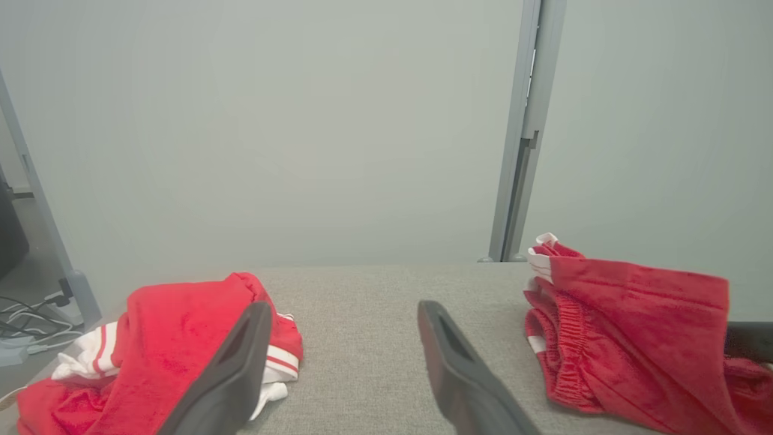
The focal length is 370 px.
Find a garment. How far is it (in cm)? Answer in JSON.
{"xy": [625, 325], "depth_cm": 24.5}
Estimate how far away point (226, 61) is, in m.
0.663
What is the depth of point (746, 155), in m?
0.725
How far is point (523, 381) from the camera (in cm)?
27.9
